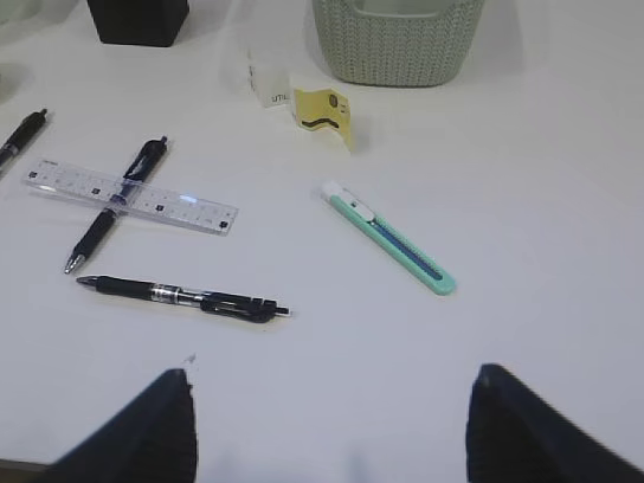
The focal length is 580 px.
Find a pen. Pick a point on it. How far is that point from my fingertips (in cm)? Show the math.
Where the fingertips would meet: pixel (328, 383), depth ≈ 12.1 cm
Pen: pixel (184, 297), depth ≈ 38.8 cm
Ahead = object depth − fingertip depth = 38.8 − 12.1 = 26.7 cm
Right of the fingertips ≈ -9.9 cm
Down from the fingertips ≈ -0.1 cm
Distance = √(ahead² + right² + down²) = √(26.7² + (-9.9)² + (-0.1)²) = 28.5 cm
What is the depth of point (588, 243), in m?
0.424
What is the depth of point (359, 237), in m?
0.429
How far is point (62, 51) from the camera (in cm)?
57.9
